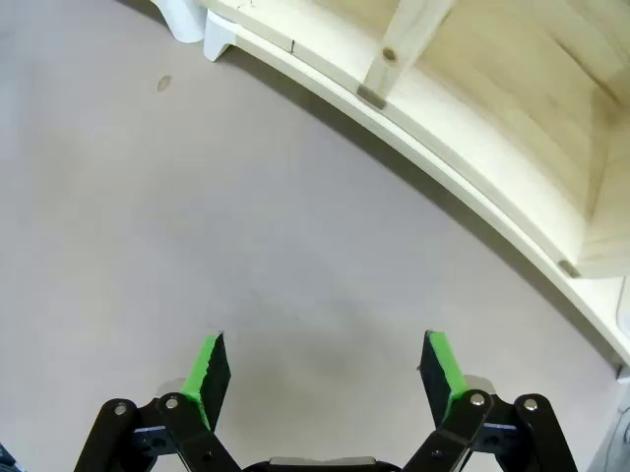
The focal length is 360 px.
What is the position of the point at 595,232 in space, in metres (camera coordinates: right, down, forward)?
(0.208, -0.008, 0.207)

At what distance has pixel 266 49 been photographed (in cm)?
22.3

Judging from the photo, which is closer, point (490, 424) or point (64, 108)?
point (490, 424)

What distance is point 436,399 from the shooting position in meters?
0.109

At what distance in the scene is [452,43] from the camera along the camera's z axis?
0.223 meters

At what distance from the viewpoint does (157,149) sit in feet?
0.833

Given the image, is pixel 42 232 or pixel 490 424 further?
pixel 42 232

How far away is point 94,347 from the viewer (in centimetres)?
22.5

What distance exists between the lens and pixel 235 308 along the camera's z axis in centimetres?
24.5

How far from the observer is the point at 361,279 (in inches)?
10.18

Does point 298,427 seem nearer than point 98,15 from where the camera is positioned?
Yes

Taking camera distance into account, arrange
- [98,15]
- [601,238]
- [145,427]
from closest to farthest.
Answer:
[145,427] < [601,238] < [98,15]

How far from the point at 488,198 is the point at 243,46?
0.207m

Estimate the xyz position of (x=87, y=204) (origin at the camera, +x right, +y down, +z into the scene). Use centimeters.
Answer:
(-18.1, -3.1, 24.0)

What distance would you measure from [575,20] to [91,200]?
1.411 feet

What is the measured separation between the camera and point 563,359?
0.891ft

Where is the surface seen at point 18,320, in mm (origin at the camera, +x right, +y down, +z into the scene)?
(-248, 64, 217)

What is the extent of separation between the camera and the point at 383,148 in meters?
0.276

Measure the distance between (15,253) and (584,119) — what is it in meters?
0.502

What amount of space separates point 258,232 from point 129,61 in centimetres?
20.2

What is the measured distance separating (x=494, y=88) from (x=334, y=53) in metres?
0.121

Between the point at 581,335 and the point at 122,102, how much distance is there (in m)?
0.480

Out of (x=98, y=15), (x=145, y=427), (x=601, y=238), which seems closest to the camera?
(x=145, y=427)
